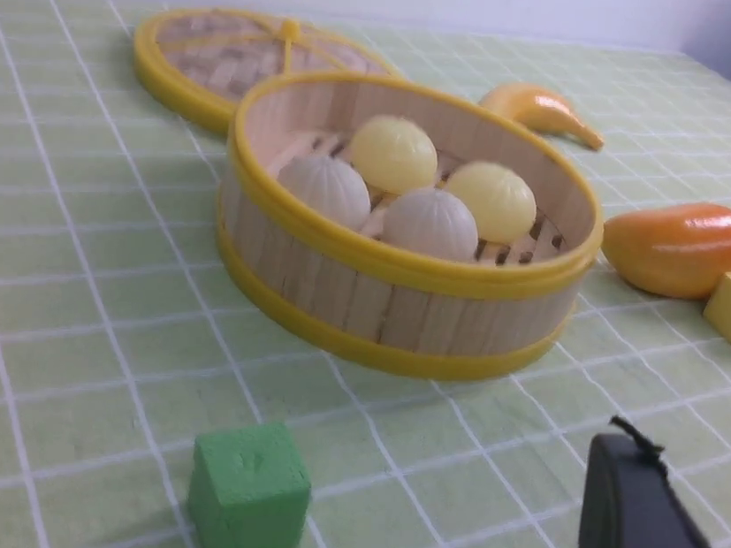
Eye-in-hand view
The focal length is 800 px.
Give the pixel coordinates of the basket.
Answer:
(386, 300)
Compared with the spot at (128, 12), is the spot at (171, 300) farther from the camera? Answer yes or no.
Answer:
no
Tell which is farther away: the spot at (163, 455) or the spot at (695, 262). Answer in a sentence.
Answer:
My answer is the spot at (695, 262).
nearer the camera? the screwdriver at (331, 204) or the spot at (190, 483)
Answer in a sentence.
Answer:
I can't find the screwdriver in this picture.
